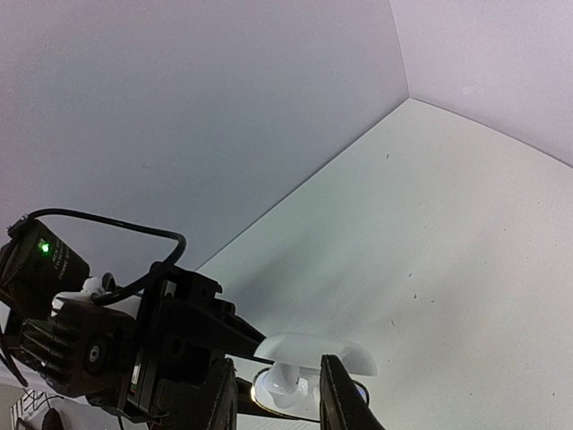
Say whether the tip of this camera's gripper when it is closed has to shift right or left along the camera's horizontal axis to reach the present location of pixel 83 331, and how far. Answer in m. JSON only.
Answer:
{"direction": "left", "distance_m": 0.070}

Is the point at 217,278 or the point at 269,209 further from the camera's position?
the point at 269,209

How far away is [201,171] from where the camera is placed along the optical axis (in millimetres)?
486

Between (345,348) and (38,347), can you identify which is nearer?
(38,347)

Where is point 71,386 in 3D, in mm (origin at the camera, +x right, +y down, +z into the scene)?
(-75, 61, 81)

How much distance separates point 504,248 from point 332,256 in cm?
27.3

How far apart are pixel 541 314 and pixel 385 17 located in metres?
0.599

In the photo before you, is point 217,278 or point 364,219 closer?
point 364,219

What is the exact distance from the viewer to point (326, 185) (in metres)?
0.587

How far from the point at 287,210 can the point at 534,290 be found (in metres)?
0.445

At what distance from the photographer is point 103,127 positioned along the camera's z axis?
367 mm

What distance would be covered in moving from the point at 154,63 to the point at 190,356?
1.223 ft

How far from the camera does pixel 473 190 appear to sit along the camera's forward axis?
45.1 centimetres

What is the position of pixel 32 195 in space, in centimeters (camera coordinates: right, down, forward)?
(-35.8, -2.9, 34.5)

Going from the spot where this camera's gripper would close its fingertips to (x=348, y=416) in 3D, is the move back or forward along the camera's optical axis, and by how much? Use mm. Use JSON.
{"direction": "back", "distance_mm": 33}

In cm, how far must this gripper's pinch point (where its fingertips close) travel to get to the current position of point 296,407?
4.3

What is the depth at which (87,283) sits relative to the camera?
0.134 metres

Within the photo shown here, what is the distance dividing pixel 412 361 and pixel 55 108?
1.861 ft

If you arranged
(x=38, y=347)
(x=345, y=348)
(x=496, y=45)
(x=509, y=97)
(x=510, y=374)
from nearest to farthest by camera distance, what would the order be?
(x=38, y=347), (x=345, y=348), (x=510, y=374), (x=496, y=45), (x=509, y=97)

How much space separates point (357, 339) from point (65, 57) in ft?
1.763

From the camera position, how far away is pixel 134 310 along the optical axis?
163 millimetres

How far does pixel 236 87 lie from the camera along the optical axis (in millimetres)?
447

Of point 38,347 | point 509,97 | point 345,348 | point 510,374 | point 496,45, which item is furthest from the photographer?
point 509,97

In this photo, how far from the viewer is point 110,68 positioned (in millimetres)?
333

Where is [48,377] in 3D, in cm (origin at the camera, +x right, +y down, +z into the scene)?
(-8.1, 5.7, 7.6)

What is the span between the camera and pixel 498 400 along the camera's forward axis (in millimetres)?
255

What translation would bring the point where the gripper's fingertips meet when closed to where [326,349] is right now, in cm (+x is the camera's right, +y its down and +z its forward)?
(1.9, 0.3, 2.3)
